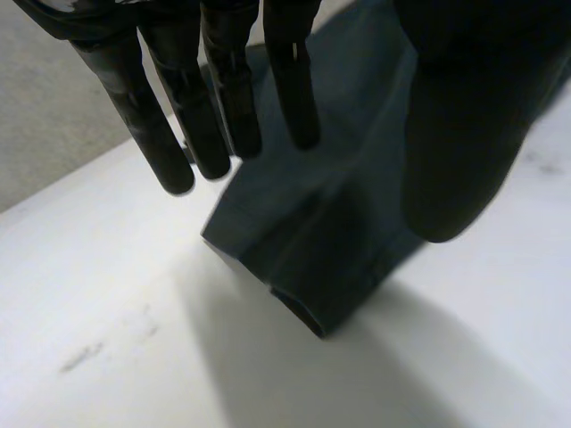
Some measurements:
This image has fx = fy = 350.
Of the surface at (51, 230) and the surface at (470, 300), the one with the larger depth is the surface at (51, 230).
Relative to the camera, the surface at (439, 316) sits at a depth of 5.8 inches.
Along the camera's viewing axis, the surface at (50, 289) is 11.9 inches out.
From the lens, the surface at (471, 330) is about 5.5 inches away.
